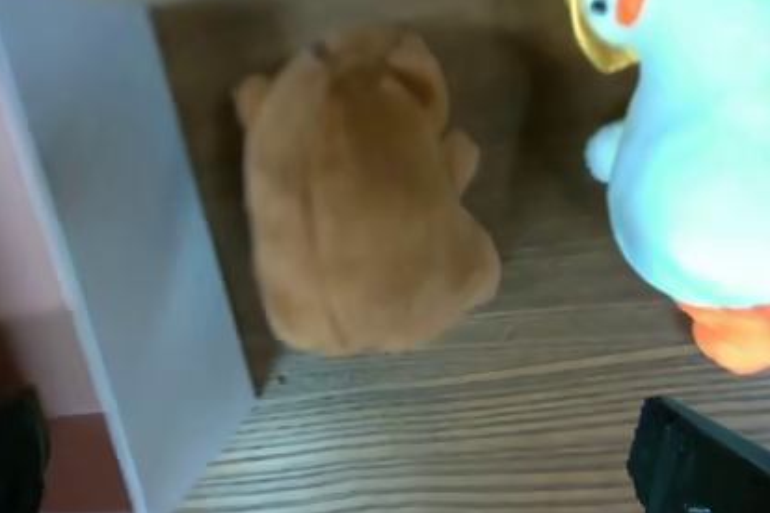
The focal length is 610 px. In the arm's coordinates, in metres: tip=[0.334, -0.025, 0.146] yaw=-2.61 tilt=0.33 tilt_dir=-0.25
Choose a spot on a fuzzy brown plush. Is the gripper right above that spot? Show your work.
Fuzzy brown plush: pixel (365, 199)
Where the gripper would land: (423, 256)
Error right in the image ≈ -0.016 m
Error up in the image ≈ 0.019 m
Image right, in the arm's axes = (cos(yaw), sin(yaw)) = (cos(-2.61), sin(-2.61)) = (-0.862, -0.507)
Image up, in the arm's axes = (-sin(yaw), cos(yaw)) = (0.507, -0.862)
Move = error right × image right + error up × image up = -0.016 × (-0.862, -0.507) + 0.019 × (0.507, -0.862) = (0.023, -0.008) m
Target = tip + move = (0.334, -0.025) + (0.023, -0.008) = (0.357, -0.033) m
Distance to move = √(0.023² + (-0.008)²) = 0.024 m
Lined up (within 0.02 m)? 0.024 ≥ 0.02, so no
